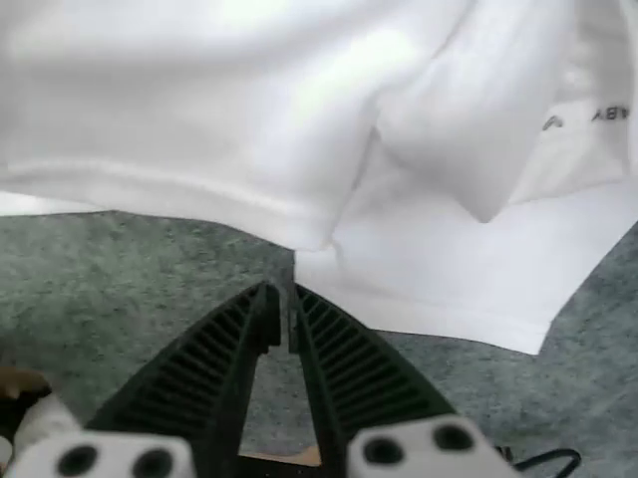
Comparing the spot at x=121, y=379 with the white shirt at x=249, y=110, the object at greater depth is the spot at x=121, y=379.
